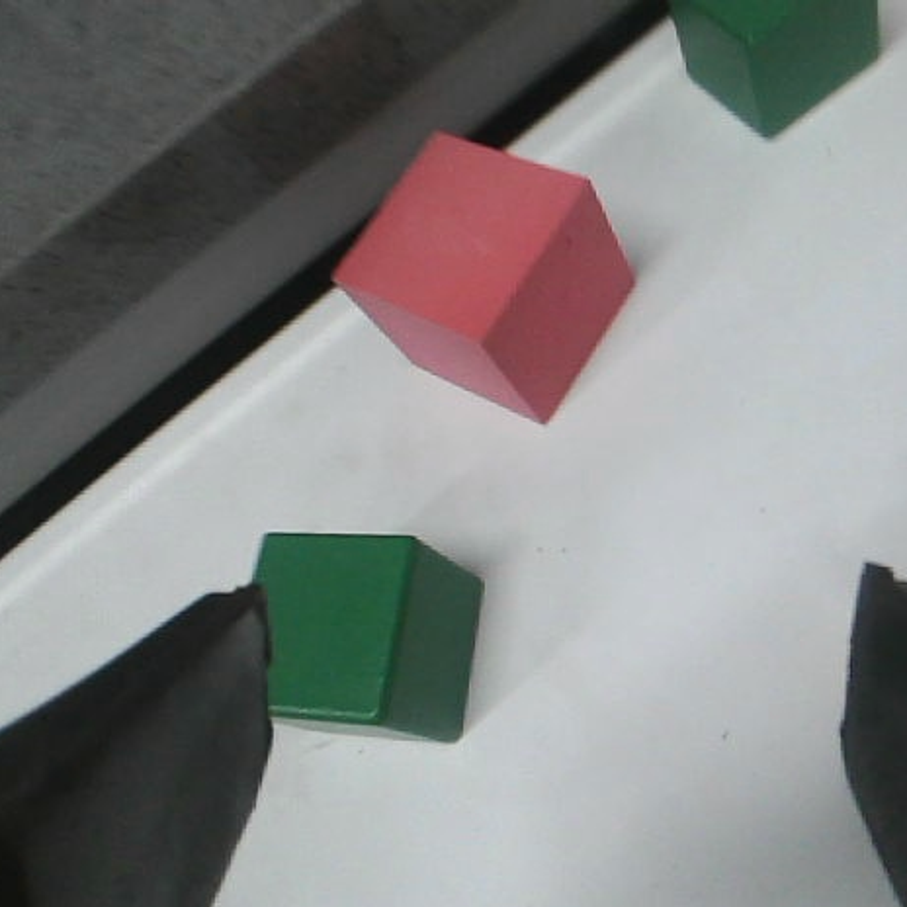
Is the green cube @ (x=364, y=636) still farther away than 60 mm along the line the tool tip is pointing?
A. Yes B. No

A. Yes

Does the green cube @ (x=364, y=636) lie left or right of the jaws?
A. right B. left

B. left

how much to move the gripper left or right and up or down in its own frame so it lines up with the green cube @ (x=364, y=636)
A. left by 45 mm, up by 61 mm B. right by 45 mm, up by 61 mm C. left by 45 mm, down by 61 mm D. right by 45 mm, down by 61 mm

C. left by 45 mm, down by 61 mm

